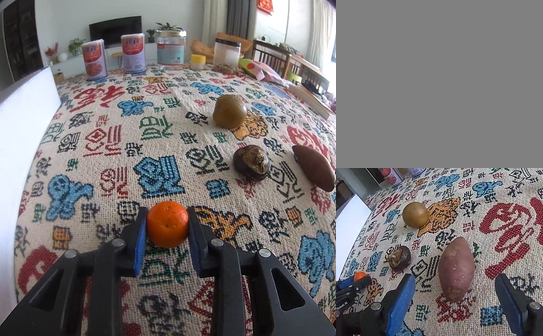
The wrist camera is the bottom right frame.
Input: Nearer to camera: the orange located at <360, 275>, or the dark brown wrinkled fruit located at <400, 259>?
Output: The dark brown wrinkled fruit is nearer.
Input: Given the reddish sweet potato located at <456, 268> and the round olive-green fruit located at <415, 215>, return the one closer to the camera.
Output: It looks like the reddish sweet potato is nearer.
Input: What's the depth of the spot at pixel <540, 201> in this frame?
Output: Its depth is about 17.0 cm.
Input: How much extra depth does the spot at pixel <406, 242> have over the spot at pixel <375, 296>?
Output: 4.0 cm.
Input: Which is closest to the camera between the spot at pixel <352, 203> and the spot at pixel <463, 206>?
Output: The spot at pixel <463, 206> is in front.
Input: Which sits further from the lens, the spot at pixel <451, 206> or the spot at pixel <398, 301>?
Output: Probably the spot at pixel <451, 206>.
